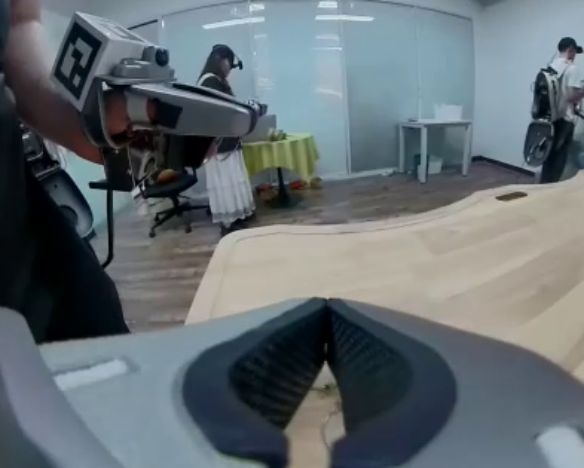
Estimate the true distance between pixel <376, 48> and pixel <464, 177>. Measure in metres. Answer in a sentence.
Answer:
It's about 2.29 m.
distance camera pixel <268, 39>
Measure in metres. Tell me briefly.
Answer:
About 2.16 m from the camera.
Pixel <488, 45> from pixel <254, 52>, distance? Measure in metres. Answer in a sentence.
Answer:
They're about 3.80 m apart.
Please estimate how far pixel <268, 39> lies from pixel <324, 48>. Measure in metres. Tell me briefly.
Answer:
About 0.75 m, straight-line.
Looking at this photo, what's the depth of pixel <488, 45>? Measure in metres. Answer in a sentence.
Answer:
It's roughly 1.95 m from the lens.
